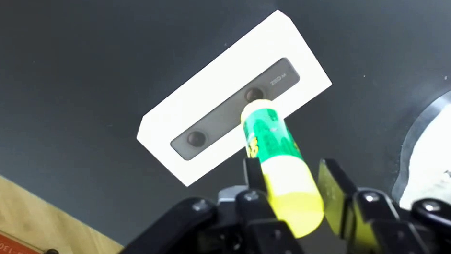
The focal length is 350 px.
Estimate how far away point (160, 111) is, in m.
0.32
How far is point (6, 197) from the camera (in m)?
1.24
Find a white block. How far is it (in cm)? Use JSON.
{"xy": [213, 88], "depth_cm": 28.8}
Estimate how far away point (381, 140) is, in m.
0.36
